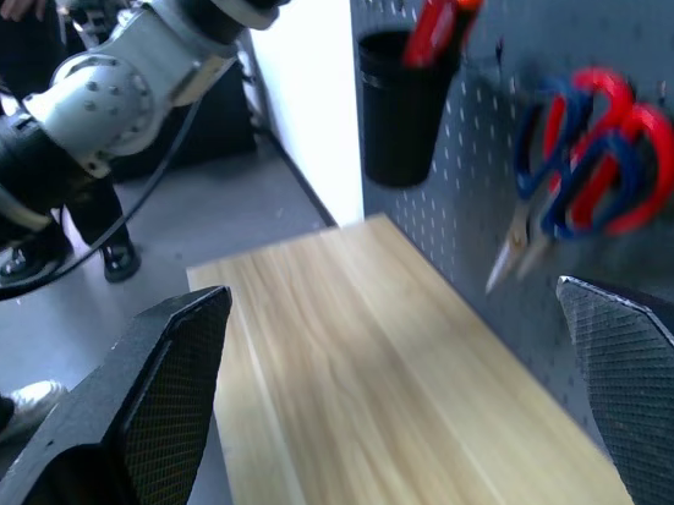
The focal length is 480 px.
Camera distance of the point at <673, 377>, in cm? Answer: 6.6 cm
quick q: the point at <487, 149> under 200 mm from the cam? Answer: no
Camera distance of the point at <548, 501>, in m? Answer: 0.348 m
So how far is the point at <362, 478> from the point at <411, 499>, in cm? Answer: 4.2 cm
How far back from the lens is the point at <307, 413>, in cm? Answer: 43.9 cm
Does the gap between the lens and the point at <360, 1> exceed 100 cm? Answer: no
